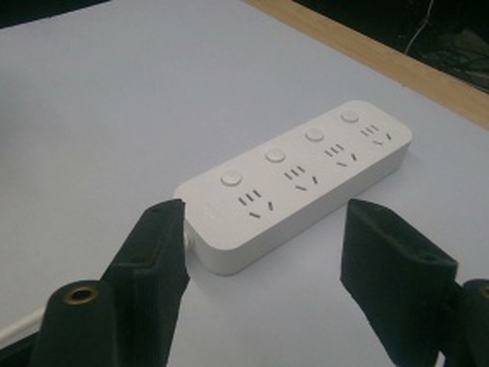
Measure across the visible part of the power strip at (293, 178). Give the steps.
Actual span ≈ 7.1 cm
Edge pixels: (270, 142), (318, 218)
Span in pixels = √((318 − 270)² + (218 − 142)²) = 90 px
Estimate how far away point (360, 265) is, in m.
0.089
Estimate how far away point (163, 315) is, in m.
0.074
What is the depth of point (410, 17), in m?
1.689
